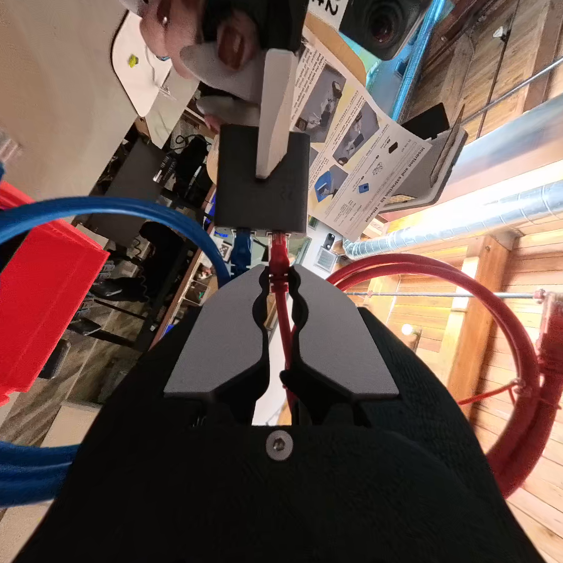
How far off is the spot at (304, 177) from whoever took this picture?

0.13 metres.

How far off is the spot at (104, 43) from whoever took this picture?

0.32 metres.

How far off is the spot at (545, 343) from whoever took this picture?

0.11 metres.

How far off is the spot at (463, 333) from whoever took this picture?

2.06 metres.

How far off is the spot at (471, 41) from whoever took this picture?

4.05 metres.

How far off is the spot at (483, 382) from whoever took this picture?

2.06 metres.

How far is the spot at (471, 41) to the spot at (125, 363)?

8.55 metres.

